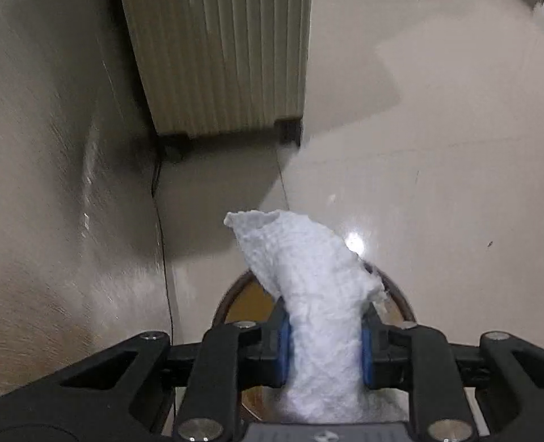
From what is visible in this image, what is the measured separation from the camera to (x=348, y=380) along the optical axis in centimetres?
10.8

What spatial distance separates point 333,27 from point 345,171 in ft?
2.07

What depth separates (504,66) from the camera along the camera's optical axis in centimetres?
117.5

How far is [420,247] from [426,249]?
1.3cm

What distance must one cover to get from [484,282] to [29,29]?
0.86m

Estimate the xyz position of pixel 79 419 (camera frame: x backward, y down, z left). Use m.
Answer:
(-0.062, 0.034, 0.034)

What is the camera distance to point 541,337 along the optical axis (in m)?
0.69

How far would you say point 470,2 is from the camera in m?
1.43

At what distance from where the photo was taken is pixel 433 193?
900 millimetres

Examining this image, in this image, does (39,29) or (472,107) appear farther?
(472,107)

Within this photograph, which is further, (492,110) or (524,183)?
(492,110)

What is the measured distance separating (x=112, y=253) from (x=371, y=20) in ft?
3.93

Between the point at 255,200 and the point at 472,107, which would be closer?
the point at 255,200

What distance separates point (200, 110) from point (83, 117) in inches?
16.37

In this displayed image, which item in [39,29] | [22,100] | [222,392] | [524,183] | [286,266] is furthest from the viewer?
[524,183]

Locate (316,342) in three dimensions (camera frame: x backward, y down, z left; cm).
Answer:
(-11.4, 3.4, -1.2)

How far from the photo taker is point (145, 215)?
0.75 m

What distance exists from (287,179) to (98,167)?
0.48 metres

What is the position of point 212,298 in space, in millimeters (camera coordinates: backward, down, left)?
(-786, 146, 114)

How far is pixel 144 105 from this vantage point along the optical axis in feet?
2.90

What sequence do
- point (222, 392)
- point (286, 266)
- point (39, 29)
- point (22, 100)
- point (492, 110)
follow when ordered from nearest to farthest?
1. point (222, 392)
2. point (286, 266)
3. point (22, 100)
4. point (39, 29)
5. point (492, 110)

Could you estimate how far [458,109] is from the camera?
105.2 cm

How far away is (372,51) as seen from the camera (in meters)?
1.21
